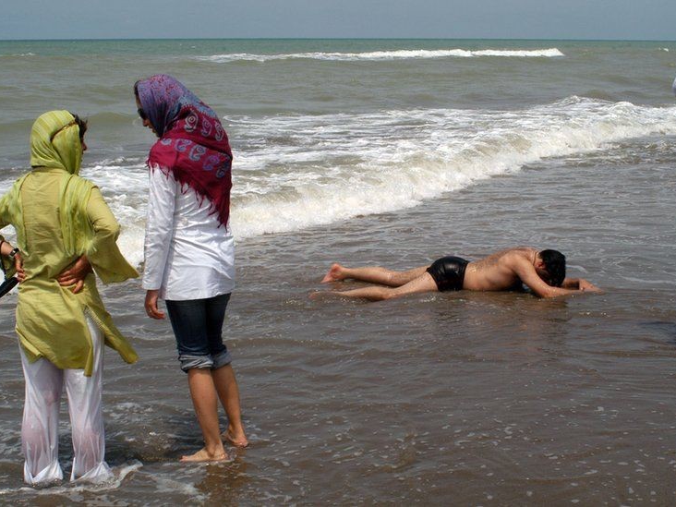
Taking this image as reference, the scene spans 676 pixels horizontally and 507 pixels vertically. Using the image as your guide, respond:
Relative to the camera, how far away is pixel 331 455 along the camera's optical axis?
415cm

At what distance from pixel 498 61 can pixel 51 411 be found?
46110 millimetres

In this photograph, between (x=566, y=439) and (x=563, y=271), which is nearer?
(x=566, y=439)

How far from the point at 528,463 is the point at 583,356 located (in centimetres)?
166

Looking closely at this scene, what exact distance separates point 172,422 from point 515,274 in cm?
336

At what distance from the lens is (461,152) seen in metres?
14.5

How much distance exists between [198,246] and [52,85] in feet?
82.5

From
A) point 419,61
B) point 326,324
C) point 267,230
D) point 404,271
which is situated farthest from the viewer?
point 419,61

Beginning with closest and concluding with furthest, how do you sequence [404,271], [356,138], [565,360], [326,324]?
[565,360], [326,324], [404,271], [356,138]

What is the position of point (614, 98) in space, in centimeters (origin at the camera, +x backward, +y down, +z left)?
(-2922, -523, -932)

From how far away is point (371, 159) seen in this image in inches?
540

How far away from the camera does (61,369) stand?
12.8 feet

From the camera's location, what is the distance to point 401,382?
5.05 metres

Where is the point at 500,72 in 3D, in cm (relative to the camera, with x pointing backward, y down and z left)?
(-3903, -810, -730)

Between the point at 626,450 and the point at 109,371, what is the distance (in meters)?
3.08

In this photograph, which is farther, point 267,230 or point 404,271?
point 267,230

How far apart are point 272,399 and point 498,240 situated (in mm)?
4559

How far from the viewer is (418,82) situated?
32501 mm

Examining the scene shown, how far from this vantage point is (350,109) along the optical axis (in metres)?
23.1

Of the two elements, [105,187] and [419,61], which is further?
[419,61]

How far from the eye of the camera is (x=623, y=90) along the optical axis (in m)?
32.2

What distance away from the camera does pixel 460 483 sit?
12.4 ft

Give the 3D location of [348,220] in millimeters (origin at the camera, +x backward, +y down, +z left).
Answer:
(-10581, -401, -129)
